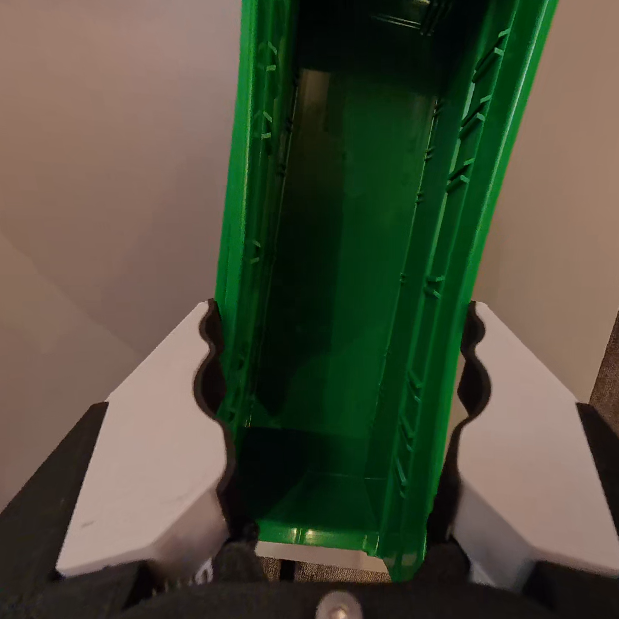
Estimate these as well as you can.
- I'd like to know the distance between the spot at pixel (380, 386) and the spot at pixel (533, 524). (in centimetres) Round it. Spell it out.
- eighteen centimetres
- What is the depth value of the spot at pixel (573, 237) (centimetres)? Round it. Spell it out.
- thirty-one centimetres
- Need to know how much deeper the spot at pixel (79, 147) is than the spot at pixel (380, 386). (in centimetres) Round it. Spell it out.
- seven centimetres
